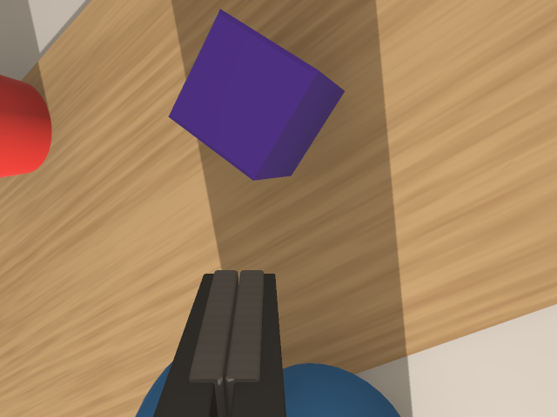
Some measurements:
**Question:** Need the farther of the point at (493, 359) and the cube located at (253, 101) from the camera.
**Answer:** the point at (493, 359)

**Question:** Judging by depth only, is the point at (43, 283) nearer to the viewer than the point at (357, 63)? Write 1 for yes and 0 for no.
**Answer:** 0

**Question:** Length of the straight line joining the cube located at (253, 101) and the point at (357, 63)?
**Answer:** approx. 5.0 cm

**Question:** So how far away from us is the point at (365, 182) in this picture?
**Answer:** approx. 14.7 cm

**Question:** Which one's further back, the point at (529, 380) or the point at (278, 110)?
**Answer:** the point at (529, 380)

